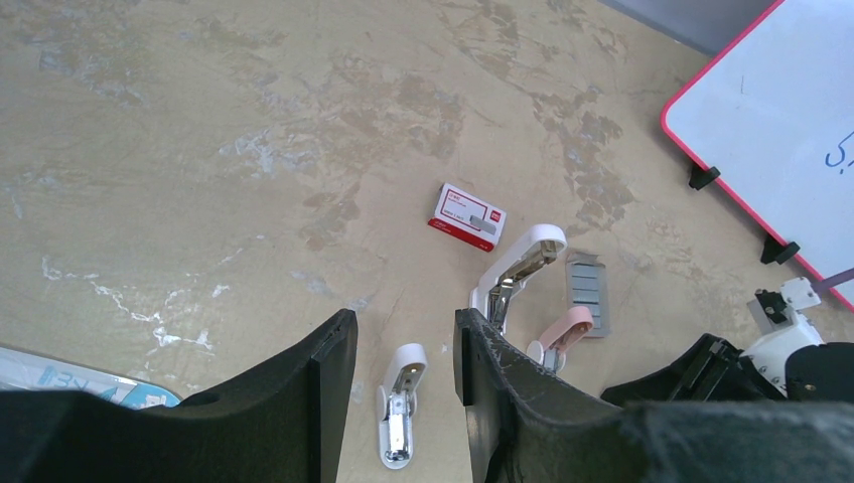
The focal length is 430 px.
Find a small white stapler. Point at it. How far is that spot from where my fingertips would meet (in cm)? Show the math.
Where the fingertips would meet: pixel (410, 318), depth ≈ 14.8 cm
Small white stapler: pixel (407, 367), depth ≈ 30.6 cm
Ahead = object depth - fingertip depth = 30.6 - 14.8 = 15.8 cm
Right of the fingertips ≈ -1.1 cm
Down from the fingertips ≈ 6.1 cm
Distance = sqrt(ahead^2 + right^2 + down^2) = sqrt(15.8^2 + (-1.1)^2 + 6.1^2) = 17.0 cm
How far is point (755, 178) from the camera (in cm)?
51.5
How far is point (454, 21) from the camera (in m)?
0.47
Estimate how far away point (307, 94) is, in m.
0.39
